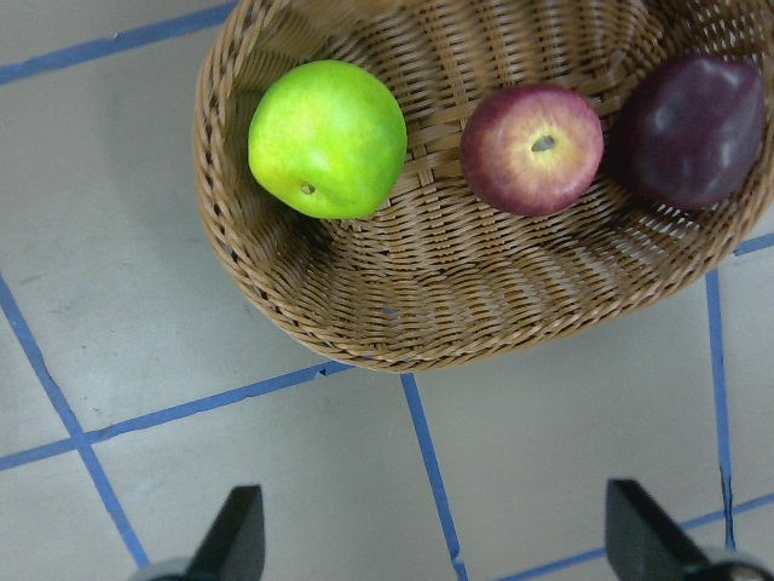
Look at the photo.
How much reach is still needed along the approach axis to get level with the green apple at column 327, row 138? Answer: 0.117 meters.
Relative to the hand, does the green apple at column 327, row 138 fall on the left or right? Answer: Left, no doubt.
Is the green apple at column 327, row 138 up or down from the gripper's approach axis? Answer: Move the gripper up.
